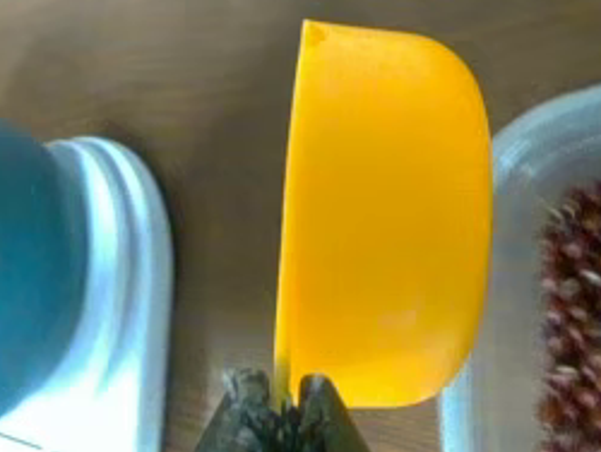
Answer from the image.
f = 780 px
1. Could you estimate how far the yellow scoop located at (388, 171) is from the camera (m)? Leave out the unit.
0.109
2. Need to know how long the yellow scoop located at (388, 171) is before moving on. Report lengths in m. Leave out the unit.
0.056
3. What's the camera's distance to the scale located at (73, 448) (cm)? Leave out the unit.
38.2
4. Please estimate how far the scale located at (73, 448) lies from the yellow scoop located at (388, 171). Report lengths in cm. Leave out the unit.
33.5
